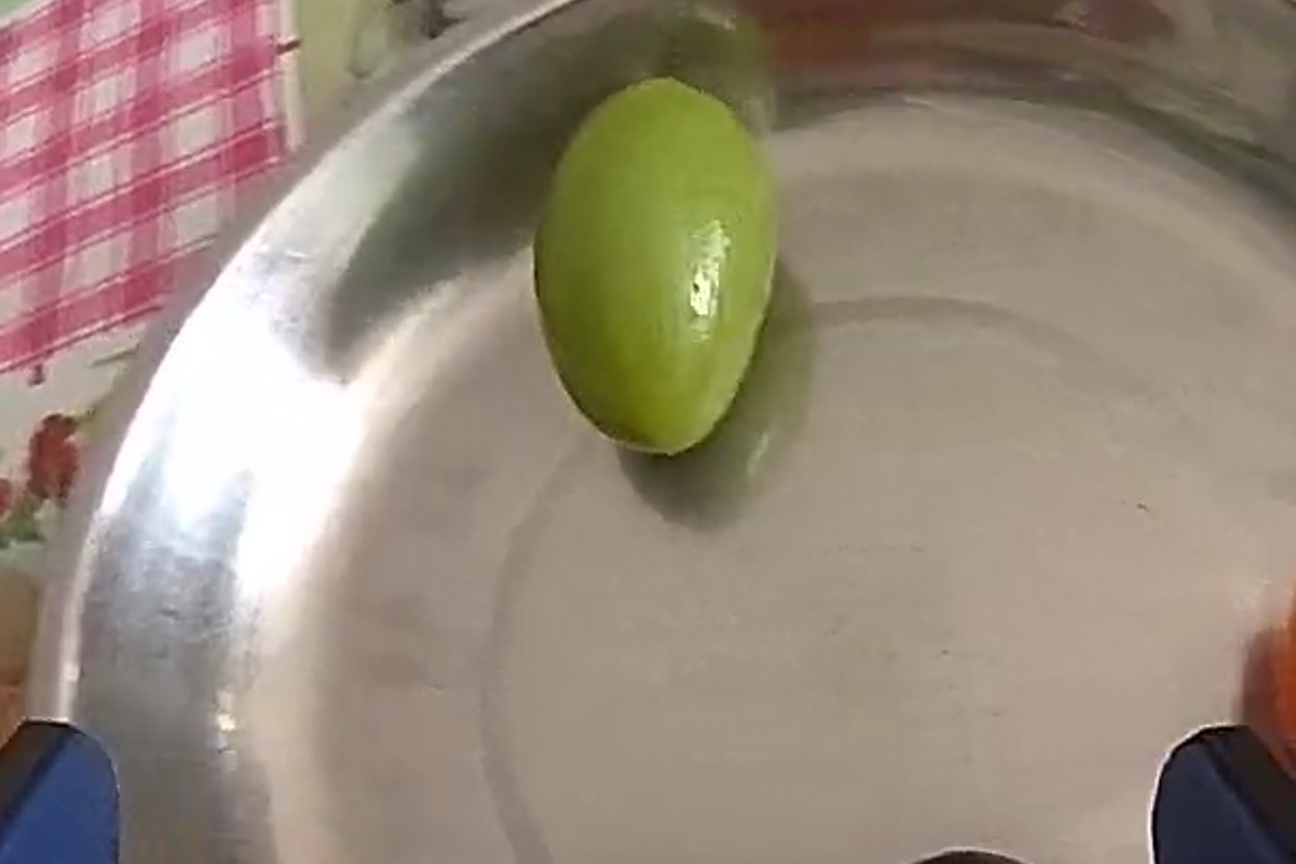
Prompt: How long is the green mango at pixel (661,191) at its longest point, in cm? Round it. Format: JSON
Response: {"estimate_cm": 5}

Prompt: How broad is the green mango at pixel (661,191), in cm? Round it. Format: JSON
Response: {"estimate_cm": 3}

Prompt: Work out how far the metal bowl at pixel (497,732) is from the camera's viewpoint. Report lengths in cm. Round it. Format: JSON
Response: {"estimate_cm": 19}

